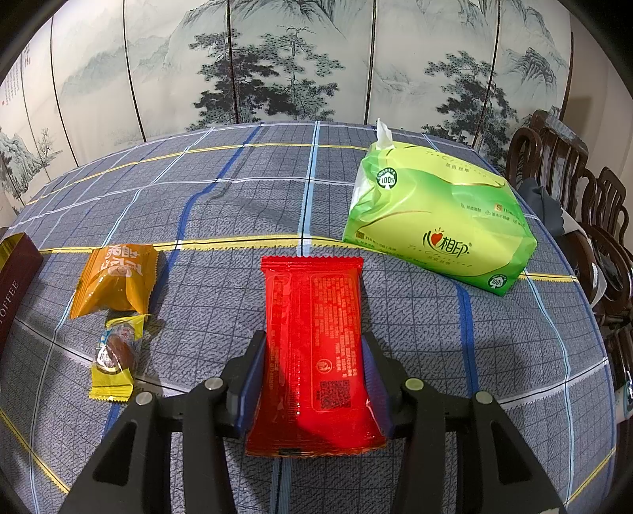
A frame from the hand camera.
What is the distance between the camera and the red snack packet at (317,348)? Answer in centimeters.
Somewhere near 10.8 centimeters.

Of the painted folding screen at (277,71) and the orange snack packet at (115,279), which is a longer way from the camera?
The painted folding screen is the farther one.

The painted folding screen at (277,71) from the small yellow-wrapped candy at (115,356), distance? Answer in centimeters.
Just about 91.4 centimeters.

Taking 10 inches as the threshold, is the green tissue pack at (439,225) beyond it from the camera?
no

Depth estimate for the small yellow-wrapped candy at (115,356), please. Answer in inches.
Looks like 3.7 inches.

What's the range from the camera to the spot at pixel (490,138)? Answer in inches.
Somewhere near 28.5 inches.

